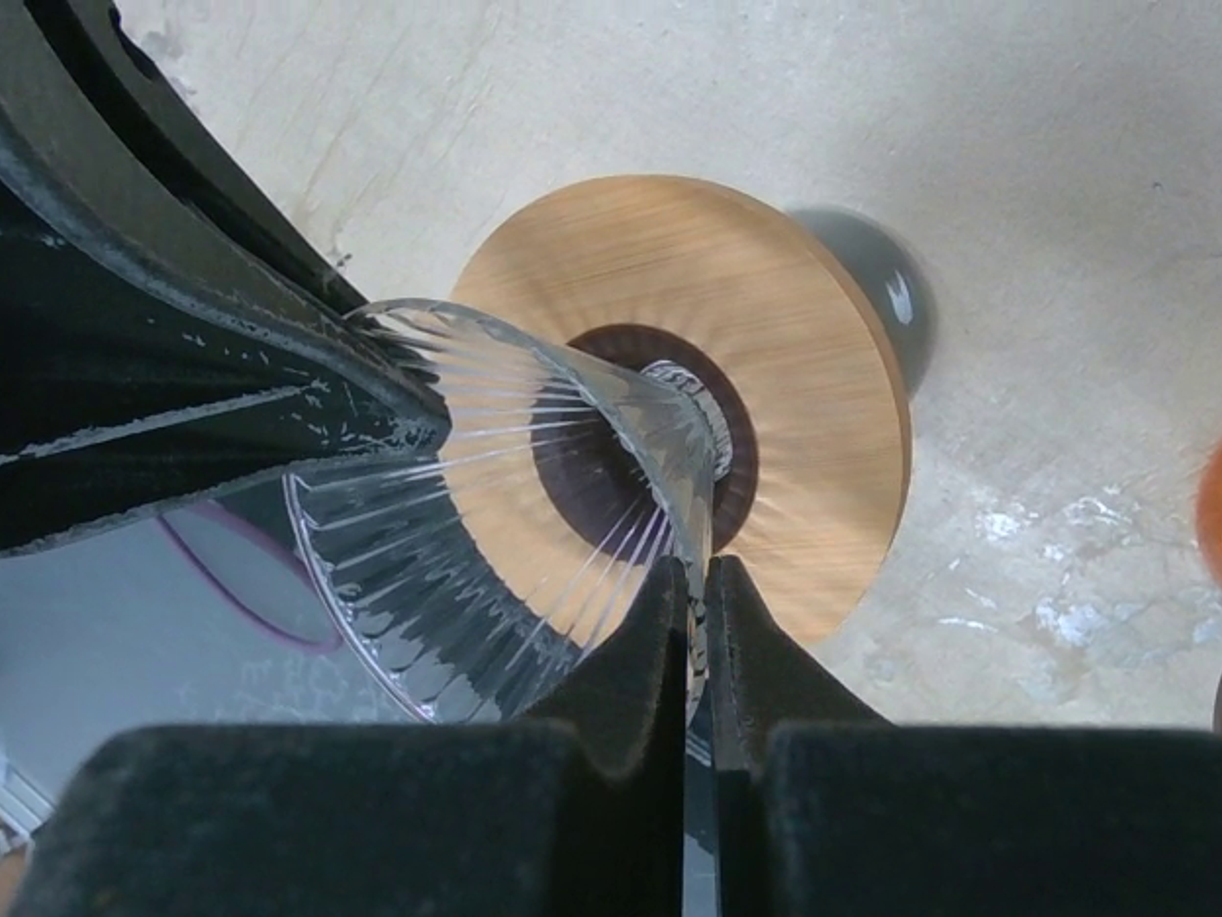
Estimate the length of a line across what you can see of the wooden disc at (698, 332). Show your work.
True size ≈ 10.2 cm
Edges: (556, 191), (895, 528)
Size in pixels = √((895 - 556)² + (528 - 191)²) = 478 px
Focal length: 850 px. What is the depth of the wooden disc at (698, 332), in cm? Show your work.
Distance = focal length · true size / size in pixels = 850 · 10.2 / 478 = 18.1 cm
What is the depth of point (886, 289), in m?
0.304
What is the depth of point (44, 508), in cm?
12.5
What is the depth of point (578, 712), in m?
0.080
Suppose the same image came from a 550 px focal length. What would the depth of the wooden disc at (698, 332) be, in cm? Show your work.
Distance = focal length · true size / size in pixels = 550 · 10.2 / 478 = 11.7 cm
